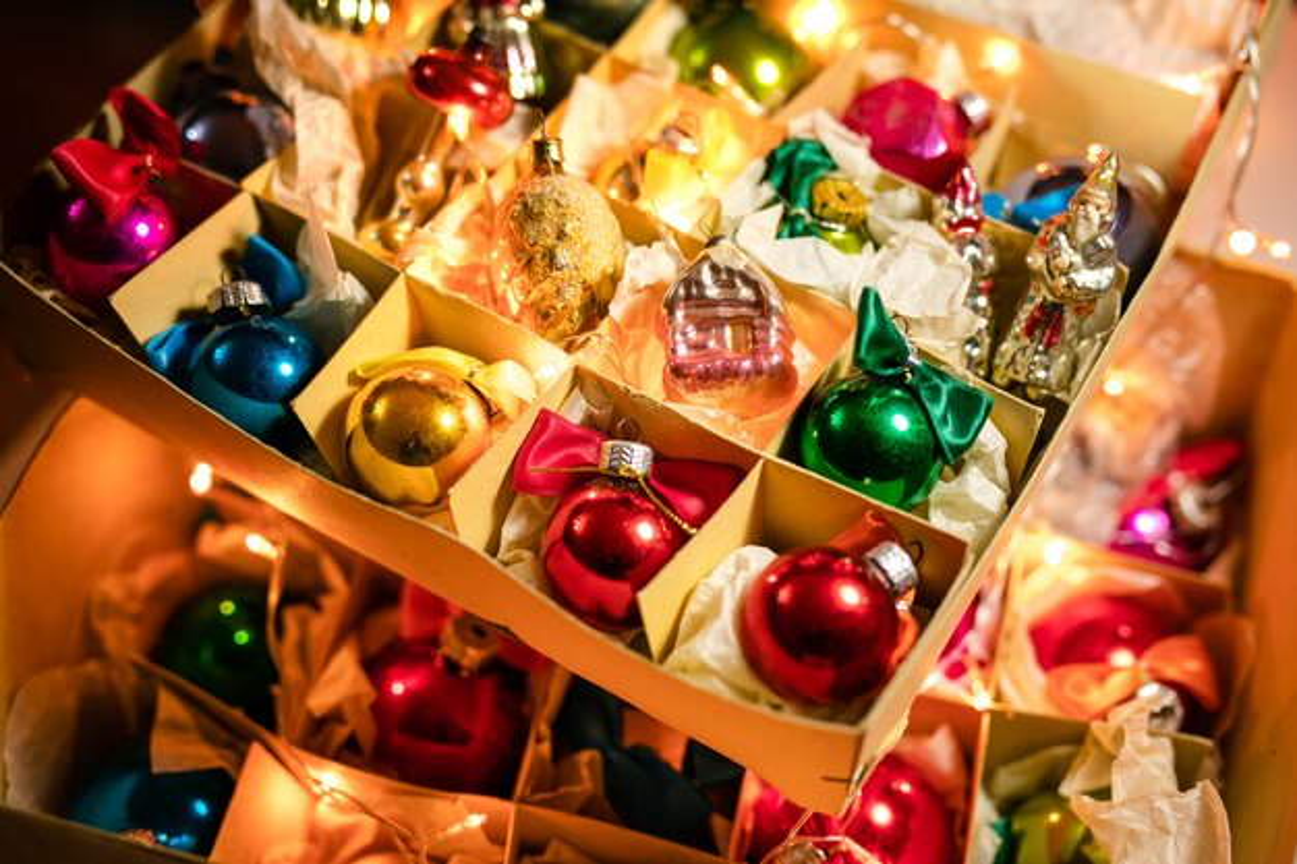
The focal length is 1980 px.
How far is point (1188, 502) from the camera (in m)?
0.96
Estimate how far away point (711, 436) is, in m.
0.75
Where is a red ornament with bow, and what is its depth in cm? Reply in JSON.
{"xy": [612, 514], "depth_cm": 71.9}
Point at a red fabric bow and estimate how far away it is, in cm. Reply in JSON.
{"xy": [583, 452], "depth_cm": 74.6}
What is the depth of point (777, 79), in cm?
93.5
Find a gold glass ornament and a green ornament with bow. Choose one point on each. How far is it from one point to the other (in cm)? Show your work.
Gold glass ornament: at (556, 249), depth ≈ 78.5 cm
Green ornament with bow: at (889, 417), depth ≈ 73.5 cm
Difference across the image ≈ 14.3 cm
Depth difference = 78.5 - 73.5 = 5.0 cm
Straight-line distance = √(difference across the image² + depth difference²) = √(14.3² + 5.0²) = 15.1 cm
